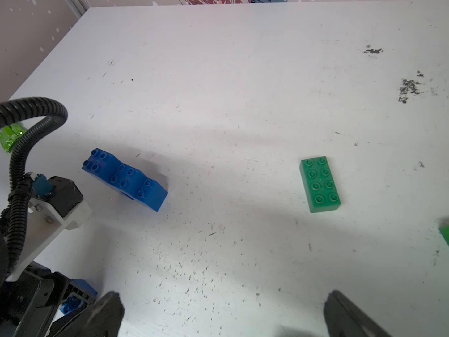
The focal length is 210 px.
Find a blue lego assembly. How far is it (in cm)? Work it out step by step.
Location: (124, 178)
Edges: (118, 190), (132, 167)
Apparent size = √((132 − 118)² + (190 − 167)²) = 27 px
Real size ≈ 3.3 cm
Distance from the camera = focal length × real size / apparent size = 210 × 3.3 / 27 = 25.7 cm
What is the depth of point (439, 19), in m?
0.36
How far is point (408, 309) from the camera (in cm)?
20.9
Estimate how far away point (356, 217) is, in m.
0.25
